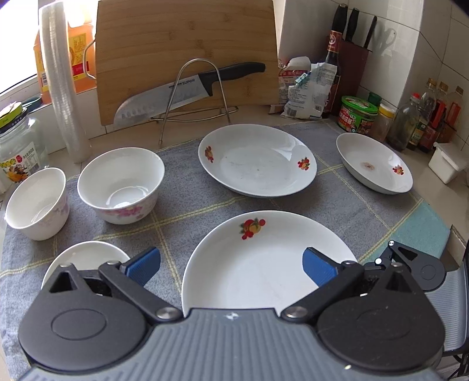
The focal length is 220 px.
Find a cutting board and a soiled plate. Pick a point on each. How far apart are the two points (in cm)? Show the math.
Cutting board: at (145, 40), depth: about 28.7 cm
Soiled plate: at (256, 160), depth: about 35.4 cm
Gap across the image: about 28.7 cm
Depth gap = 35.4 - 28.7 = 6.7 cm
Distance = sqrt(gap across the image^2 + depth gap^2) = sqrt(28.7^2 + 6.7^2) = 29.5 cm
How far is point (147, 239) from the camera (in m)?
0.241
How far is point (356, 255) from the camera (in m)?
0.245
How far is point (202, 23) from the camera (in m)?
0.309
